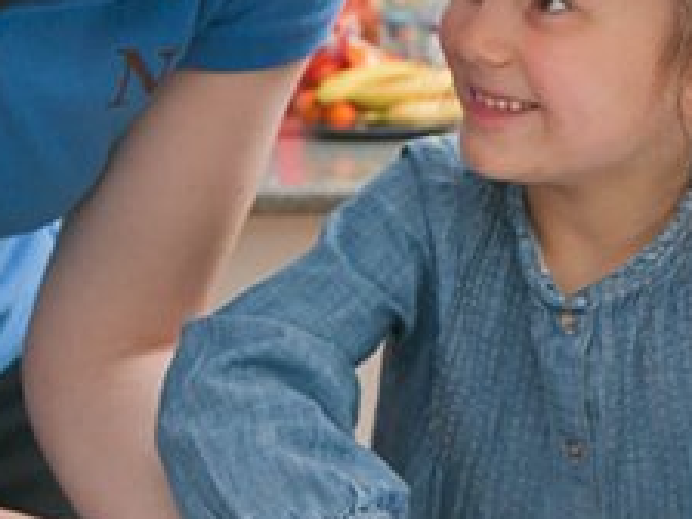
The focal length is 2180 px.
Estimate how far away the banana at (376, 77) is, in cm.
310.3
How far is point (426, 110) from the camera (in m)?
3.037
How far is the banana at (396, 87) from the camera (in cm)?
307.8
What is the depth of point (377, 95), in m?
3.073
